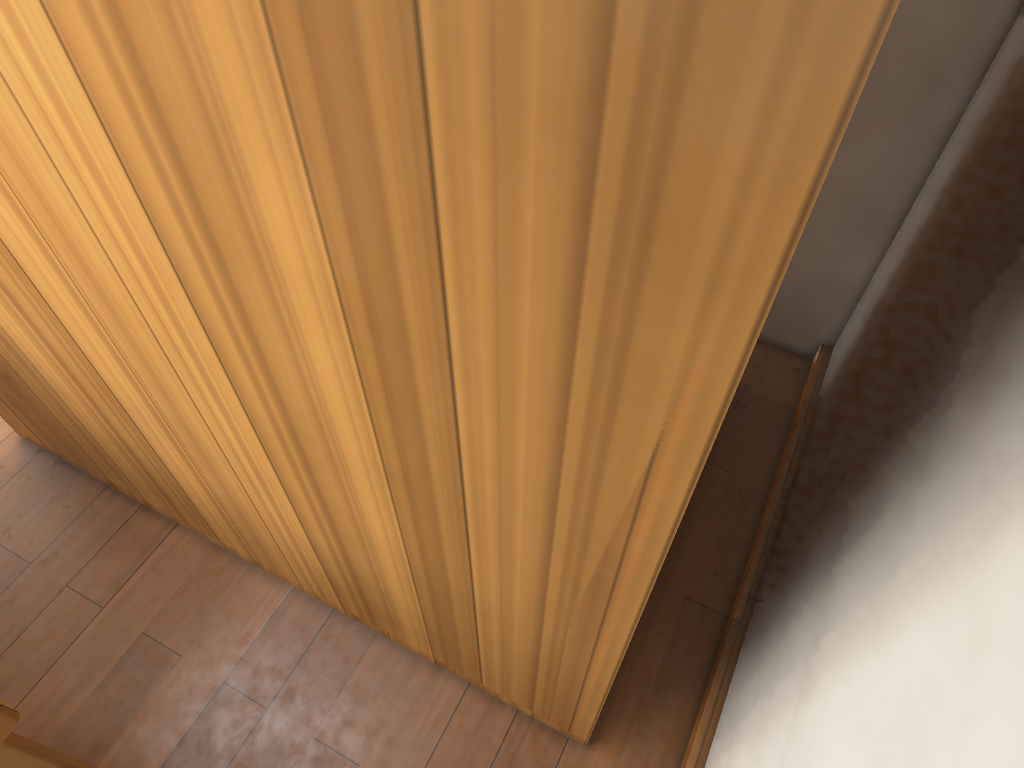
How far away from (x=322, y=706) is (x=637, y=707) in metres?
0.791

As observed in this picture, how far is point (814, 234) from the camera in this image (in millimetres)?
2146

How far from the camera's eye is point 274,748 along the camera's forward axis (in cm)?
172.2

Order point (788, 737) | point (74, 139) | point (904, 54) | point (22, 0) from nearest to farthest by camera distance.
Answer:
point (22, 0), point (74, 139), point (788, 737), point (904, 54)

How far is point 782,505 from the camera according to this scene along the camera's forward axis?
6.715ft

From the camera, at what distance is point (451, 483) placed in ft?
3.276

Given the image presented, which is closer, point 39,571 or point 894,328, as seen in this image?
point 894,328

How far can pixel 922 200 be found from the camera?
181.9 centimetres

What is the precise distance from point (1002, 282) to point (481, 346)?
70.2 cm

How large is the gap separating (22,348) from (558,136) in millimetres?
1495

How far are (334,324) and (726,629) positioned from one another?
4.908 ft

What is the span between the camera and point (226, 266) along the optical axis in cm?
85.3

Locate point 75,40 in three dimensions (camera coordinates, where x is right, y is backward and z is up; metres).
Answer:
(-0.415, -0.676, 0.327)

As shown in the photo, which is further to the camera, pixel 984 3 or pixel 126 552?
pixel 126 552

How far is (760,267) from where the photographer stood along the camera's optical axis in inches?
19.64

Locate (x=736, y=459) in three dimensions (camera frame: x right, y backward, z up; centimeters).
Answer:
(70.7, -223.5, -23.8)

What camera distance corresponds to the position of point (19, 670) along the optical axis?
1.830 m

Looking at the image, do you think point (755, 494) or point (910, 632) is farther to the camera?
point (755, 494)

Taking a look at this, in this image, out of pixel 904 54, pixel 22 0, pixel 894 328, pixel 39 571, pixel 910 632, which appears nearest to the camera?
pixel 22 0

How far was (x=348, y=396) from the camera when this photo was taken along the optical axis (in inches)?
37.50

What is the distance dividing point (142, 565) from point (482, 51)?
1.983m

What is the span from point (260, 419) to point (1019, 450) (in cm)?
102.2

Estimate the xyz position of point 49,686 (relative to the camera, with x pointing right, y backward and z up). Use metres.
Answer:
(-1.177, -1.807, -0.770)
